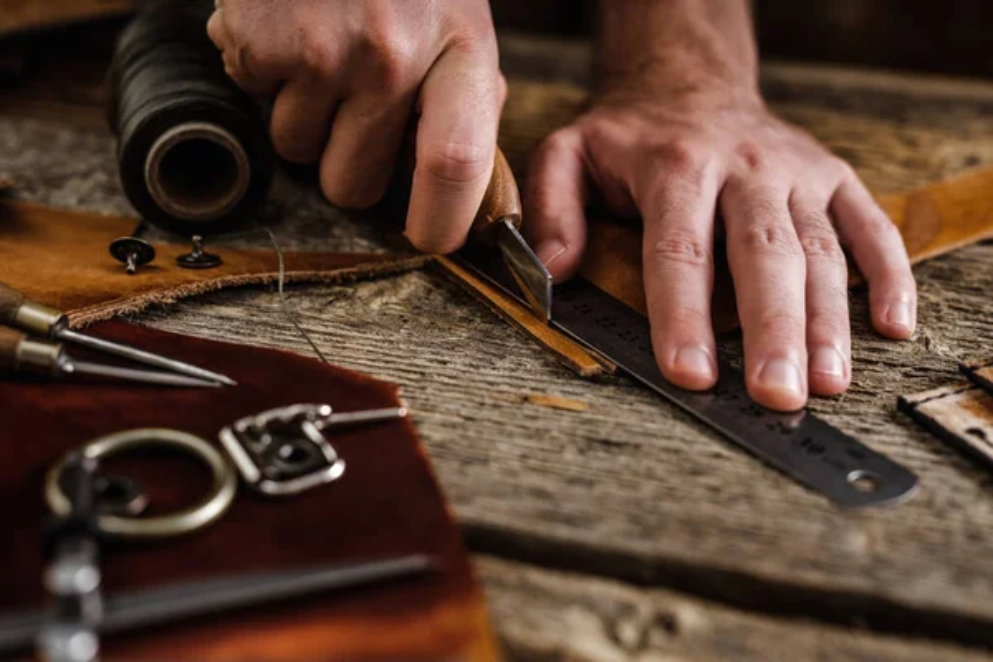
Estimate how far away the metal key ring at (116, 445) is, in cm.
53.0
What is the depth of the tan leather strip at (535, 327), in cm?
62.8
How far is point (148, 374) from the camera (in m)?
0.578
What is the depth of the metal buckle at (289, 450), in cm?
55.0
